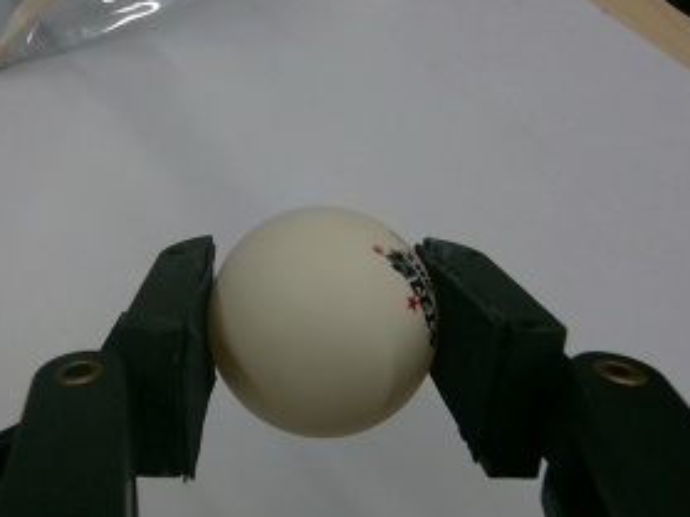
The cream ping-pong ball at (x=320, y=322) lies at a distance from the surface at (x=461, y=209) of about 19.1cm.
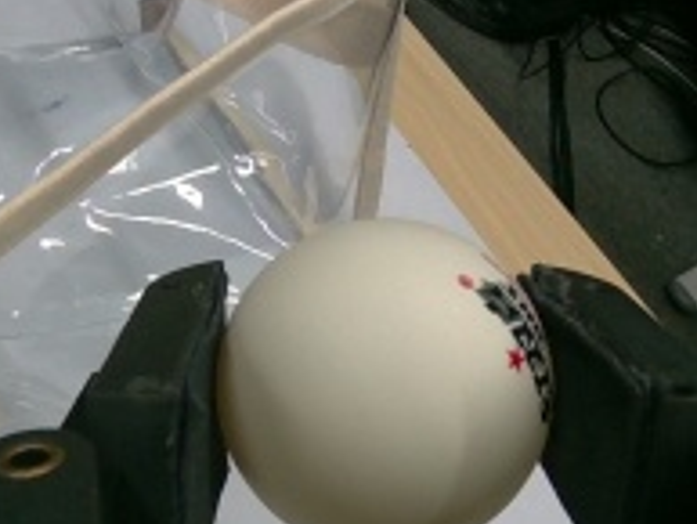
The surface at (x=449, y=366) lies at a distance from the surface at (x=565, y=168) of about 148.8cm.
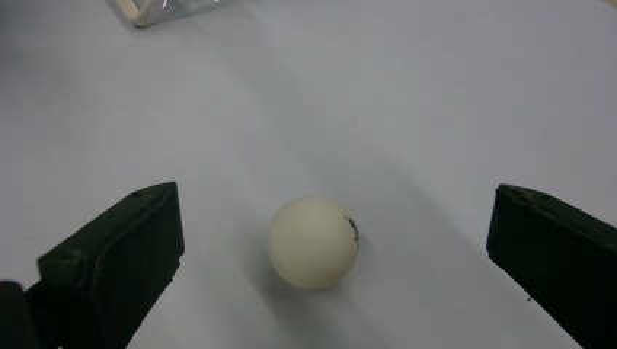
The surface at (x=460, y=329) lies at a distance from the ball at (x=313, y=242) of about 8.7cm.
